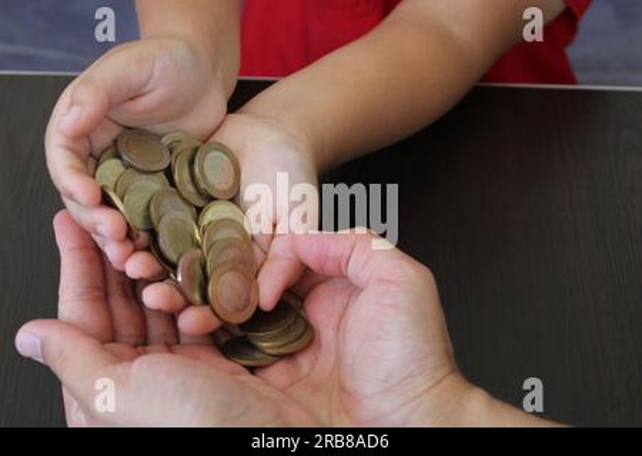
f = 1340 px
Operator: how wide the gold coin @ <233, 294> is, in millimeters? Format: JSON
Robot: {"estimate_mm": 27}
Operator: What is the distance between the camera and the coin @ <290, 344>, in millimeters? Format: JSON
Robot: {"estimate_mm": 590}
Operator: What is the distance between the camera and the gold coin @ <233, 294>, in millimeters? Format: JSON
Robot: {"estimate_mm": 597}
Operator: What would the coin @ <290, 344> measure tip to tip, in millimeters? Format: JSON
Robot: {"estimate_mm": 23}
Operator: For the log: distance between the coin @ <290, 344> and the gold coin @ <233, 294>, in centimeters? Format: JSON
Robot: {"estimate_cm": 3.4}
